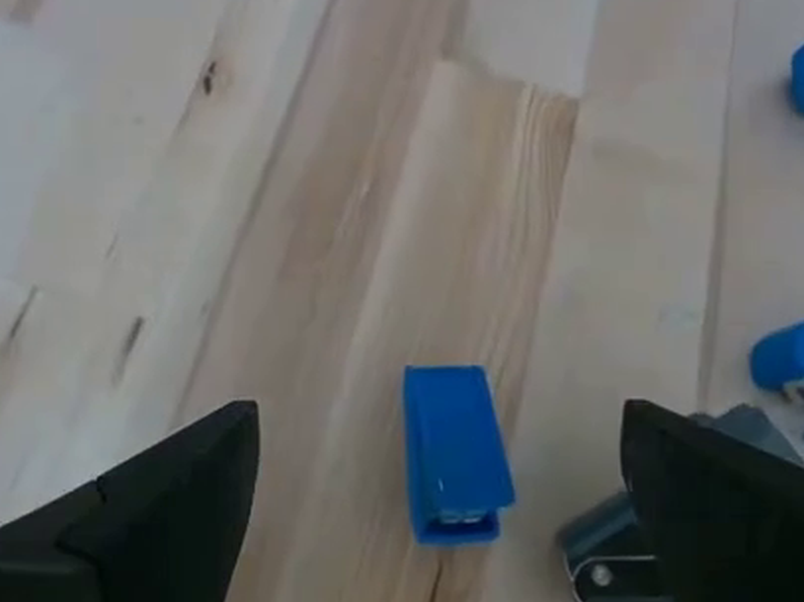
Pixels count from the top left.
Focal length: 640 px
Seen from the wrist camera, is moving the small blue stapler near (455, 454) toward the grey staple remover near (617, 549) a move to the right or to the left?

right

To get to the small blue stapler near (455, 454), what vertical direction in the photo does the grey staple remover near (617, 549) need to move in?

up

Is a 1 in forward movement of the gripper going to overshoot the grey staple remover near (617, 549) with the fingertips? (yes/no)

yes

